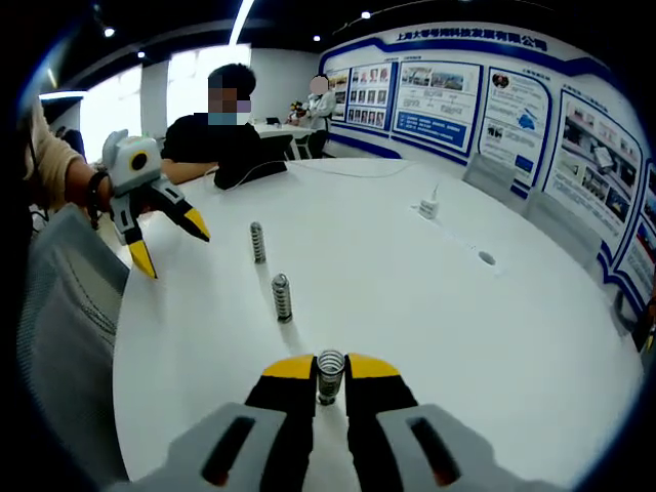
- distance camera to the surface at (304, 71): 339.5 centimeters.
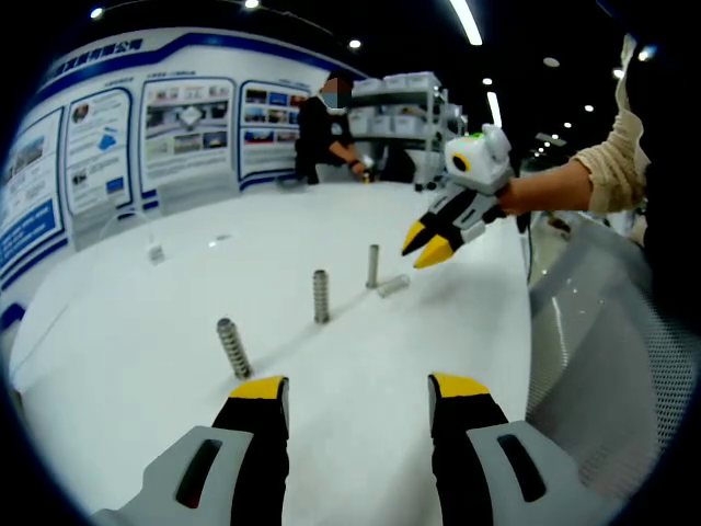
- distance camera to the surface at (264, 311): 25.0 centimeters.
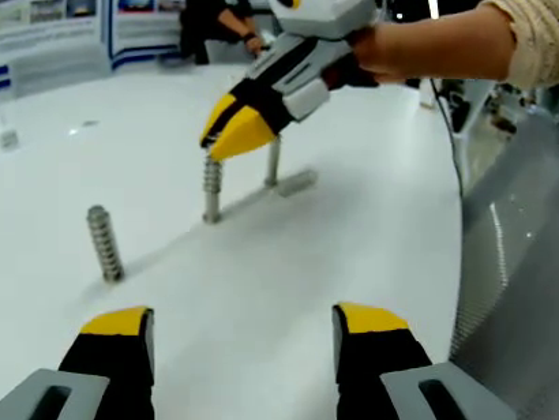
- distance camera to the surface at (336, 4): 16.1 centimeters.
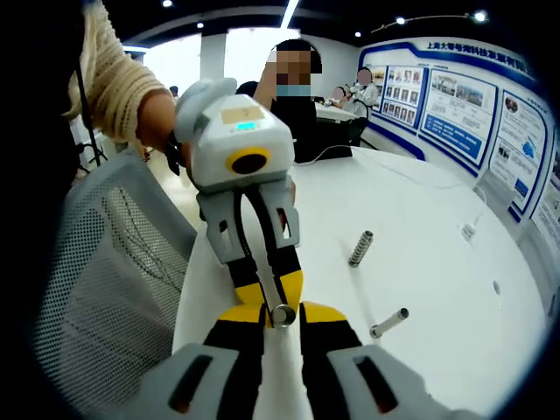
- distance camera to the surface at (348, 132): 49.0 centimeters.
